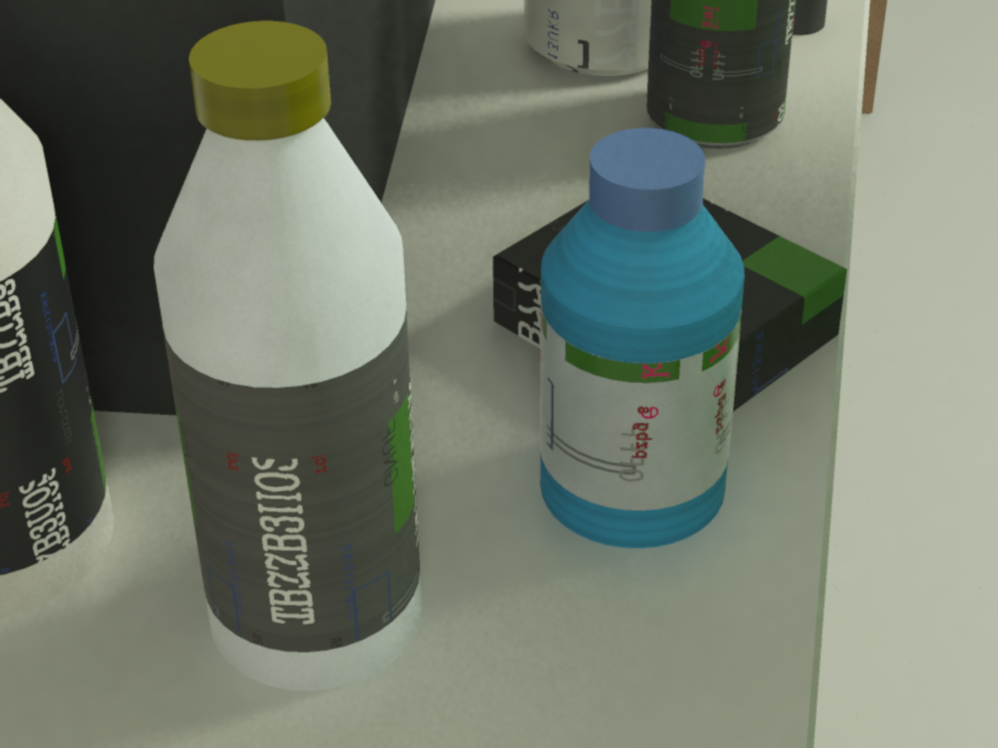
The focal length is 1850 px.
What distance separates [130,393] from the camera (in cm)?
57.6

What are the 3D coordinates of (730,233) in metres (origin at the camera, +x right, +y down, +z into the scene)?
(0.076, -0.046, 0.605)

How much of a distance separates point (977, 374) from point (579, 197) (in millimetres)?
1261

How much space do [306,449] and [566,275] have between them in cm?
9.4

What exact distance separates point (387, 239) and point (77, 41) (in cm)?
12.5

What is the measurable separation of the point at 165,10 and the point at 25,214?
7.3cm

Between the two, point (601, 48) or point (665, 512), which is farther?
point (601, 48)

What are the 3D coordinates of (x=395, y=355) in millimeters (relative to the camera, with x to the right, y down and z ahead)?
(-25, -5, 442)

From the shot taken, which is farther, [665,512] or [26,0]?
[665,512]

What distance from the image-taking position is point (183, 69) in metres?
0.501

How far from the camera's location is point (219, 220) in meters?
0.411

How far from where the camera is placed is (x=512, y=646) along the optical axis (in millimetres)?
502

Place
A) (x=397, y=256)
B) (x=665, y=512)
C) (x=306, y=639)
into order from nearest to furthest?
(x=397, y=256), (x=306, y=639), (x=665, y=512)

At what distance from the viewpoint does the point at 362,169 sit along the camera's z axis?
625 millimetres

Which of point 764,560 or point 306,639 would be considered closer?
point 306,639

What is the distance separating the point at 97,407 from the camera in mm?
581

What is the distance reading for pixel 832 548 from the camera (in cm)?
165.9

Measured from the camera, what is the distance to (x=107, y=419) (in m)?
0.579

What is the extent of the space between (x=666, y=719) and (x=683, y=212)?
132 millimetres

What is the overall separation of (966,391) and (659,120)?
120.4cm

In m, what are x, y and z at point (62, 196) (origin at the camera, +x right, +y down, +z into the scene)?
(-0.125, -0.051, 0.531)

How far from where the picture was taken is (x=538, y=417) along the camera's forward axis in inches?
22.72

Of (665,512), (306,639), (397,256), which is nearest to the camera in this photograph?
(397,256)
